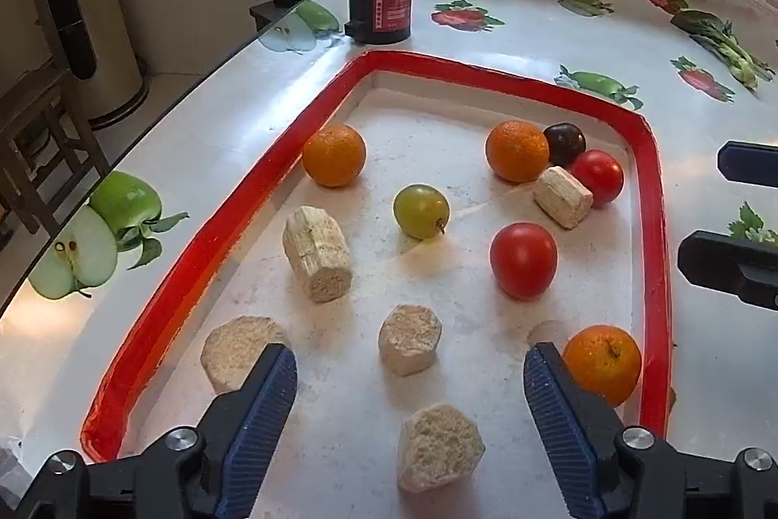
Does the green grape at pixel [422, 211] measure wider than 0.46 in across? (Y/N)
Y
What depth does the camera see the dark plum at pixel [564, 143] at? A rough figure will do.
approximately 0.25 m
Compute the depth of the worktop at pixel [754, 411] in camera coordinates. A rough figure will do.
approximately 0.16 m
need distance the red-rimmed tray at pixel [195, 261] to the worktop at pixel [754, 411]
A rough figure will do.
approximately 0.28 m
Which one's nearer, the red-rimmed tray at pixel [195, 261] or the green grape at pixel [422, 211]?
the red-rimmed tray
